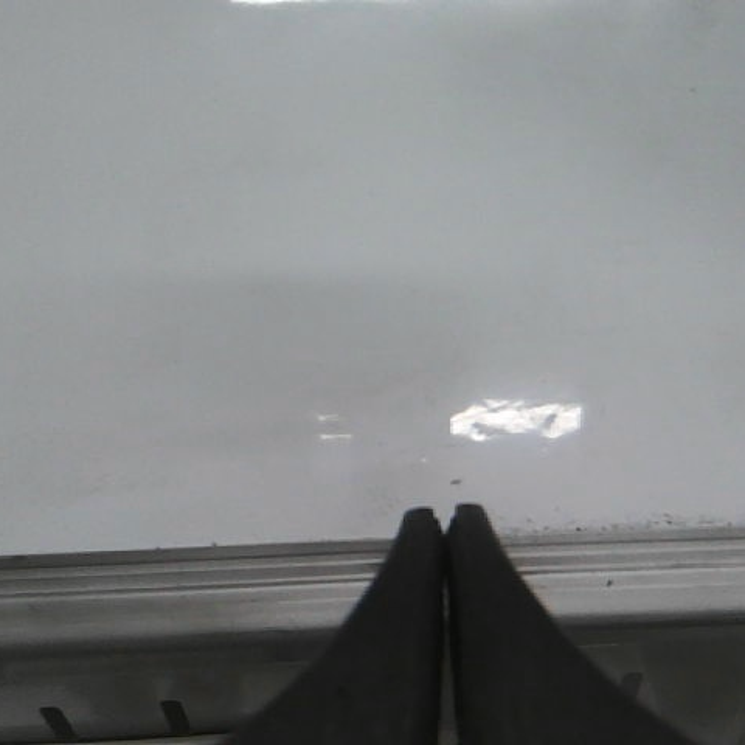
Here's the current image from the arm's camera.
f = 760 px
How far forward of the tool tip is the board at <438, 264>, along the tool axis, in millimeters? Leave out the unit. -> 82
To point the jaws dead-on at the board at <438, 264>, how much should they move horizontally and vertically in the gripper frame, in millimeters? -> 1 left, then 27 up
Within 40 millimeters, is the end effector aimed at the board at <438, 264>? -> Yep.
